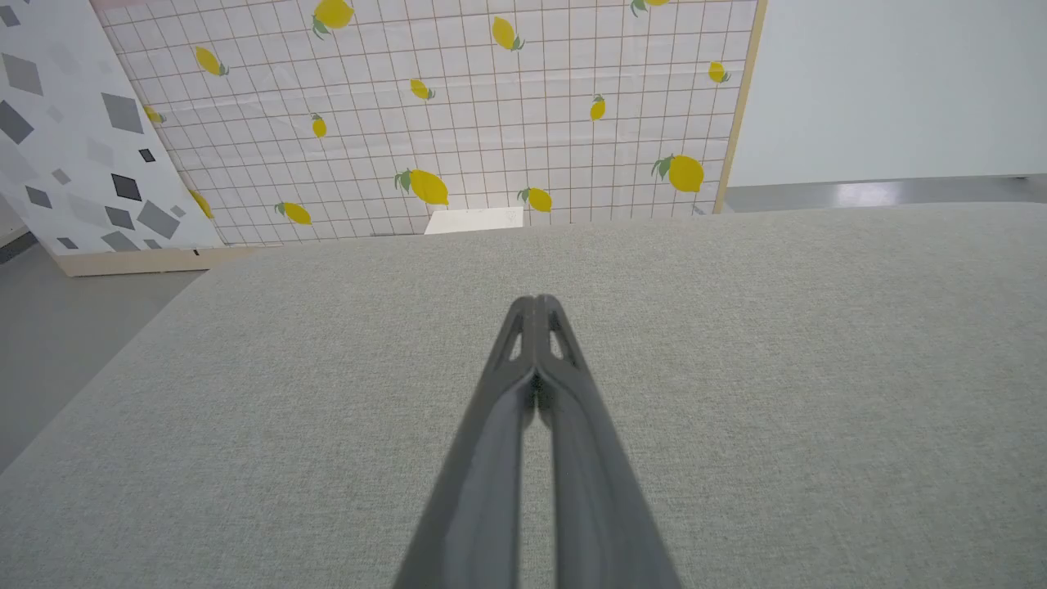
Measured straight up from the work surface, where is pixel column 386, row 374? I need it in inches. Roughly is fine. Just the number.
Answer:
0
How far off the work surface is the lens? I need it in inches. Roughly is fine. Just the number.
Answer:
9
